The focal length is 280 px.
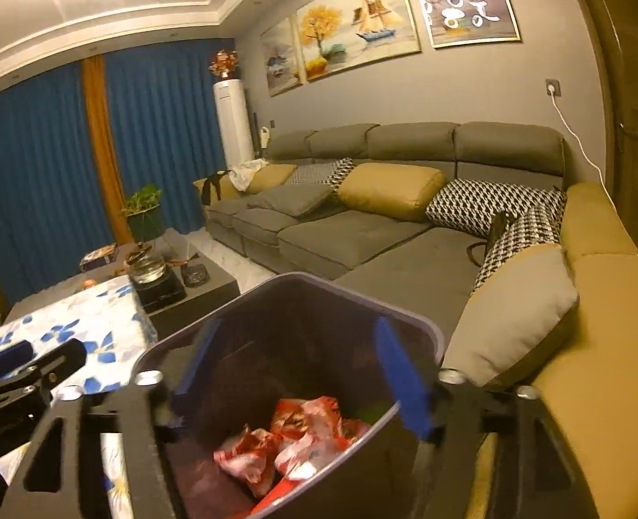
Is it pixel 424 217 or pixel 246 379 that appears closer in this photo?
pixel 246 379

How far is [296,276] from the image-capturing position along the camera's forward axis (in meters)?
0.330

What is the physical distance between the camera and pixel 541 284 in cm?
31.4

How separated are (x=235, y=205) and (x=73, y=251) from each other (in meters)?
2.057

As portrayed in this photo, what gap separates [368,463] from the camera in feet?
0.463

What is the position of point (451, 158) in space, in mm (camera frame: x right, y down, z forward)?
(755, -561, 1408)

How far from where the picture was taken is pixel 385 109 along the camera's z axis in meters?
1.811

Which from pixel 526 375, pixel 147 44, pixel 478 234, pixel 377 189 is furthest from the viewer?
pixel 147 44

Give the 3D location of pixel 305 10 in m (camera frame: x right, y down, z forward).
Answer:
(-0.065, -2.249, 1.847)

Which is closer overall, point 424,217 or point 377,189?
point 424,217

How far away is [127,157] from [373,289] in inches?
120.30

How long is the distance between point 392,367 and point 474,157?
1.549 m

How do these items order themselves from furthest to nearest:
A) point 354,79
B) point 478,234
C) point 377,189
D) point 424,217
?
1. point 354,79
2. point 377,189
3. point 424,217
4. point 478,234

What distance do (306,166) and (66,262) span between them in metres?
2.823

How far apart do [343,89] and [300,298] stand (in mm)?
2209

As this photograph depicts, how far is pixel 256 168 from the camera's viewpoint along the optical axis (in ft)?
8.291

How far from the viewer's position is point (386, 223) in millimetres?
1439

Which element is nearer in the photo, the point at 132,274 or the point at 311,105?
the point at 132,274

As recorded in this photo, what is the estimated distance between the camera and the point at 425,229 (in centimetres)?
130.9

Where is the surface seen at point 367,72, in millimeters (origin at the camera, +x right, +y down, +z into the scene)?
(386, -1383, 1773)

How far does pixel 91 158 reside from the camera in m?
2.204

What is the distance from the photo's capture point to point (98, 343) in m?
0.335

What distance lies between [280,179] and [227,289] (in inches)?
57.68
